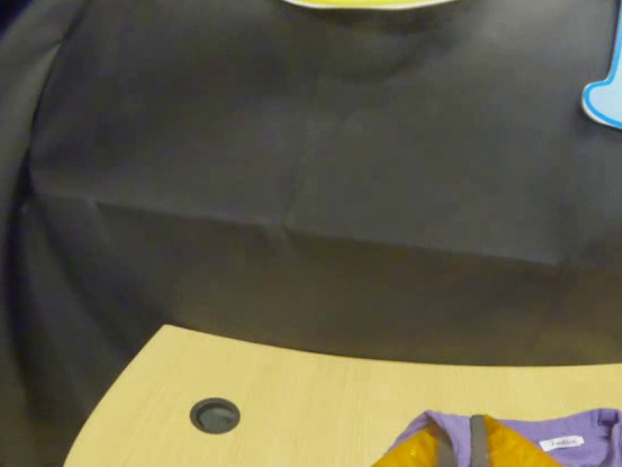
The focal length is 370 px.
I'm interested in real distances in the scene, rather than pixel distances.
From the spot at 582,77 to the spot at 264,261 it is 45.4 centimeters.
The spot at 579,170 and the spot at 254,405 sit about 47.4 centimeters from each other.
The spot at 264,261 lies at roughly 44.9 centimeters from the camera.
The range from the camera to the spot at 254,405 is 35.8 centimeters.
